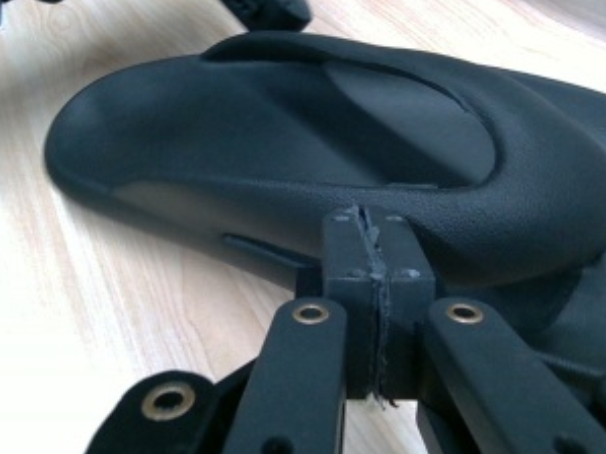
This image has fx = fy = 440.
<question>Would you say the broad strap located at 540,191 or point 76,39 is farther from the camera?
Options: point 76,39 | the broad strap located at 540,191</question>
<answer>point 76,39</answer>
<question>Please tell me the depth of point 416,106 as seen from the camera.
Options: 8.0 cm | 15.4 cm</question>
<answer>15.4 cm</answer>
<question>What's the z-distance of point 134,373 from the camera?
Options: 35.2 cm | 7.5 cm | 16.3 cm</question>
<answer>16.3 cm</answer>
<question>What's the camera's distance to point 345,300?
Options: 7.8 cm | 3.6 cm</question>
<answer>7.8 cm</answer>
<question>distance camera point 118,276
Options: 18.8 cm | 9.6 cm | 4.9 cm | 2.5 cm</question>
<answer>18.8 cm</answer>
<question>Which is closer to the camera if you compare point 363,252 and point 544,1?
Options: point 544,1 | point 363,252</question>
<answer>point 363,252</answer>
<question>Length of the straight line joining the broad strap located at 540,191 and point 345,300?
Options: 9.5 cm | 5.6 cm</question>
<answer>5.6 cm</answer>
